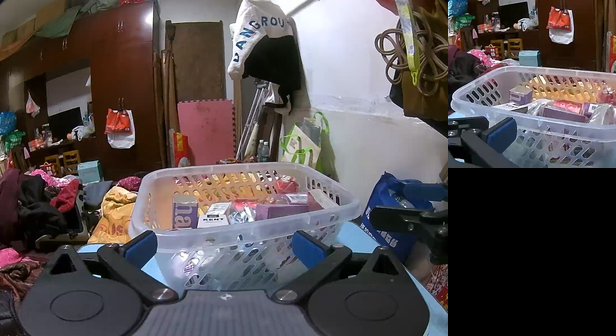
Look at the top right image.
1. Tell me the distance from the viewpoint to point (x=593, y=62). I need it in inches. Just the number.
93.4
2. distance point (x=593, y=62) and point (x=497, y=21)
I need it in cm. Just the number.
175.2
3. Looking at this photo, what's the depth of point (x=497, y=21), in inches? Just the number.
125.2
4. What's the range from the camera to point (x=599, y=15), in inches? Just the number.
89.1
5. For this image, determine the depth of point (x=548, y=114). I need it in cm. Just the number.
28.9
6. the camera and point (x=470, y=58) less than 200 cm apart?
yep
